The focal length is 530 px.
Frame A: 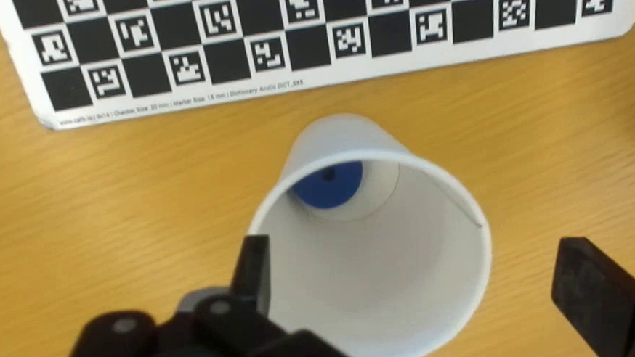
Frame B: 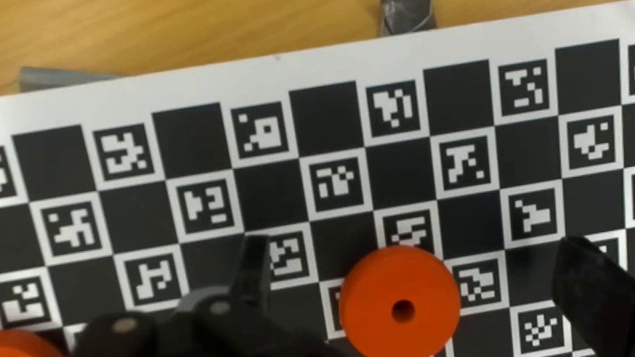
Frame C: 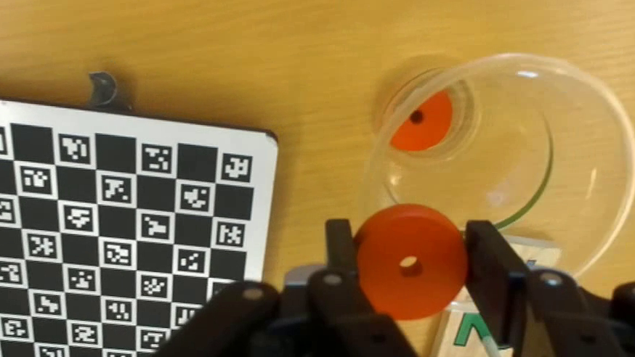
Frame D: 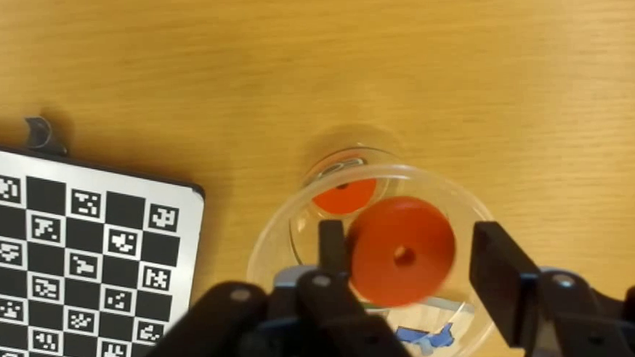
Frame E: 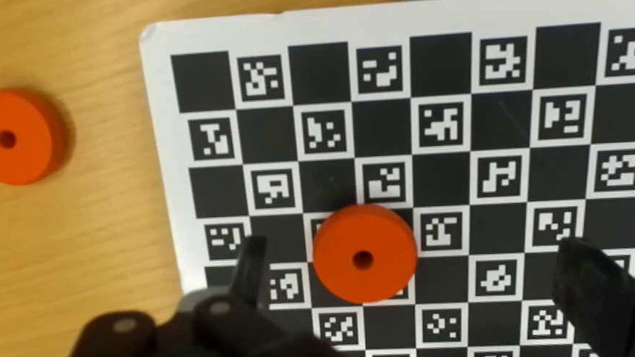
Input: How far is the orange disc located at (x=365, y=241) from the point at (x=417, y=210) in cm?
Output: 2.3
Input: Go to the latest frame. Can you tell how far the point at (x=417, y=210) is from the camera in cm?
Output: 19.4
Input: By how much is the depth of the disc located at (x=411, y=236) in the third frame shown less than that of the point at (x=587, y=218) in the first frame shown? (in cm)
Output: 14.8
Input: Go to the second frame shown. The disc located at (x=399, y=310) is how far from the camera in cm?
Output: 16.5
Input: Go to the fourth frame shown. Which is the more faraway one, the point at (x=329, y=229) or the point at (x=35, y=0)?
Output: point at (x=35, y=0)
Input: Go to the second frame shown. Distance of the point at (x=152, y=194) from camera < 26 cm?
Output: Yes
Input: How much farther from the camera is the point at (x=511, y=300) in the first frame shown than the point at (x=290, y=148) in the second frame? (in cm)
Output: 17.1
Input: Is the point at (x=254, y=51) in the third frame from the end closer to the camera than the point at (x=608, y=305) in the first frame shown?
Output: No
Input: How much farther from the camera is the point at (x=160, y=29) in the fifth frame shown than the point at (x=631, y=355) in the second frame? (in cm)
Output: 8.6
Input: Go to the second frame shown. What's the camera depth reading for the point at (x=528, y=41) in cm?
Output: 15.8
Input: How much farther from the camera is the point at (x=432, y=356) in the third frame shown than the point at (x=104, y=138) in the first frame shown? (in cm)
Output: 5.7
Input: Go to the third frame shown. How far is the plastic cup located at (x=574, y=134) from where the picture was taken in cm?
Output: 29.3
